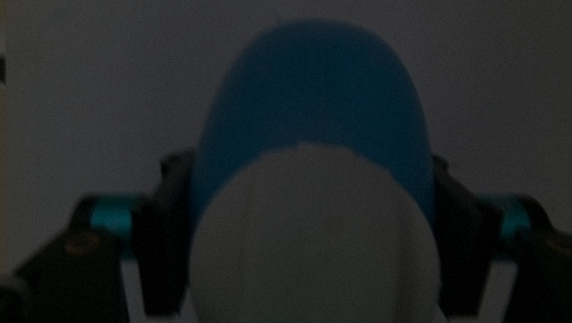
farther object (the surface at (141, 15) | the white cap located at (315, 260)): the surface at (141, 15)
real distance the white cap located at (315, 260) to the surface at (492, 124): 23 cm
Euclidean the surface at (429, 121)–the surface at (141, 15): 21 cm
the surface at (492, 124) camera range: 25 cm
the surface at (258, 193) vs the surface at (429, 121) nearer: the surface at (258, 193)
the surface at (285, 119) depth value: 8 cm
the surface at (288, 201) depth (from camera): 6 cm
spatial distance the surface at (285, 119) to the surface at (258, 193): 2 cm
